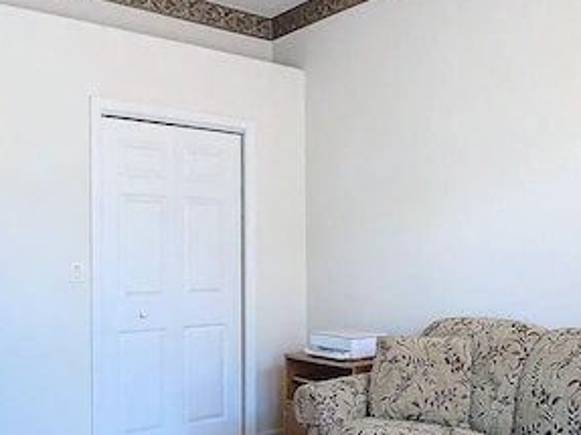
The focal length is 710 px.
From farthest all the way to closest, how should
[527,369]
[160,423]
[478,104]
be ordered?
[160,423] → [478,104] → [527,369]

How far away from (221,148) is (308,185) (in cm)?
63

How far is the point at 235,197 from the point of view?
15.2ft

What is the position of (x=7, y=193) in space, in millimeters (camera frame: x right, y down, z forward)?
(-1388, -106, 3814)

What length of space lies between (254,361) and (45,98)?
1.95 metres

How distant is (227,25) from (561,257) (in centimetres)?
291

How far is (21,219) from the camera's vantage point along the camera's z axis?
3.85 m

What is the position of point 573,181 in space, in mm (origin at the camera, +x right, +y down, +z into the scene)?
(1309, -171, 3154)

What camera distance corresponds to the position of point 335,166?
461cm

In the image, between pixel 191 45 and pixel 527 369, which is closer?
pixel 527 369

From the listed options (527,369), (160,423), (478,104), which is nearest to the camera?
(527,369)

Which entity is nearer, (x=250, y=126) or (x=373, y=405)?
(x=373, y=405)

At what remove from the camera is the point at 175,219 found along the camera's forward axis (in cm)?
441

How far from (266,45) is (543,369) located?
127 inches

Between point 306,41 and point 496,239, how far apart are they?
211cm

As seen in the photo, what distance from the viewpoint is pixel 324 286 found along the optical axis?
465 centimetres

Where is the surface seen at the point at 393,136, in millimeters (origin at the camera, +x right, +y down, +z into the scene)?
(617, -470, 4178)

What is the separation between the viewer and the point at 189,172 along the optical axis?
176 inches

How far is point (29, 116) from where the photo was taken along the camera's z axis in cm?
390

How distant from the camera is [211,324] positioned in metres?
4.51

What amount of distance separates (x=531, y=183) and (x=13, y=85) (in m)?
2.62

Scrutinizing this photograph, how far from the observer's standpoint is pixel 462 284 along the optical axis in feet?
12.1

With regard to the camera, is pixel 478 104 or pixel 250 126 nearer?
pixel 478 104
